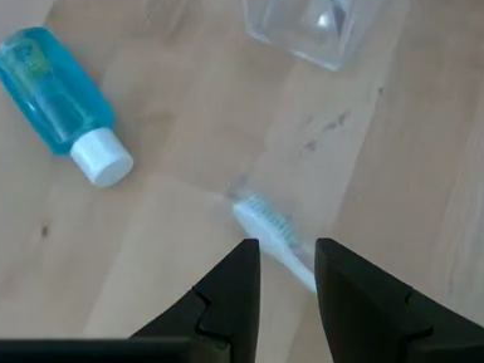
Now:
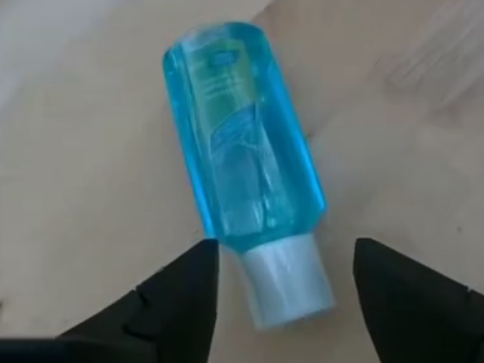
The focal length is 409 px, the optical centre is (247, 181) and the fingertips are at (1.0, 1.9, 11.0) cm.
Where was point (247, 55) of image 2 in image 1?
[37, 46]
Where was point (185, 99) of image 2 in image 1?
[11, 82]
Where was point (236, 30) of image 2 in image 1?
[28, 33]
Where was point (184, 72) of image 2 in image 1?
[5, 66]
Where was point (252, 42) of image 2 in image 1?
[38, 38]
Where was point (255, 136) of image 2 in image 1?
[57, 88]
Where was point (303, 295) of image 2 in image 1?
[105, 156]
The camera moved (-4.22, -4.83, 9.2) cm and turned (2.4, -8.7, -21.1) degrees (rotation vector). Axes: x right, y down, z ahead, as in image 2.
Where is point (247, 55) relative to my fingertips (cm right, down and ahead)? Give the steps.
Same point in image 1: (37, 46)
Lens distortion: small
With the camera's turn undone = (37, 46) rotated by (-2.4, 8.7, 21.1) degrees = (165, 20)
Disparity in x = 165 - 247 = -82 px
Pixels from centre = 165 - 247 = -82 px
Depth = (focal length × move right - pixels from centre × move ahead) / disparity = (409 × (-4.22) - (-82) × 9.2) / (-82) = (-1725.98 - (-754.4)) / (-82) = -971.58 / (-82) = 11.8 cm
Right of the camera = (x - centre x) × depth / focal length = (247 - 247) × 11.8 / 409 = 0.0 cm
Down from the camera = (y - centre y) × depth / focal length = (55 - 181) × 11.8 / 409 = -3.6 cm
Offset = (right, down, depth) - fingertips = (0.0, -3.6, 11.8) - (1.0, 1.9, 11.0) = (-1.0, -5.5, 0.8) cm
Between the fingers? no
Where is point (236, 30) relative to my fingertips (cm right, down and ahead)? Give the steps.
Same point in image 1: (28, 33)
Lens distortion: small
With the camera's turn undone = (28, 33) rotated by (-2.4, 8.7, 21.1) degrees = (162, 6)
Disparity in x = 162 - 236 = -74 px
Pixels from centre = 162 - 247 = -85 px
Depth = (focal length × move right - pixels from centre × move ahead) / disparity = (409 × (-4.22) - (-85) × 9.2) / (-74) = (-1725.98 - (-782)) / (-74) = -943.98 / (-74) = 12.8 cm
Right of the camera = (x - centre x) × depth / focal length = (236 - 247) × 12.8 / 409 = -0.3 cm
Down from the camera = (y - centre y) × depth / focal length = (30 - 181) × 12.8 / 409 = -4.7 cm
Offset = (right, down, depth) - fingertips = (-0.3, -4.7, 12.8) - (1.0, 1.9, 11.0) = (-1.3, -6.6, 1.8) cm
Between the fingers? no
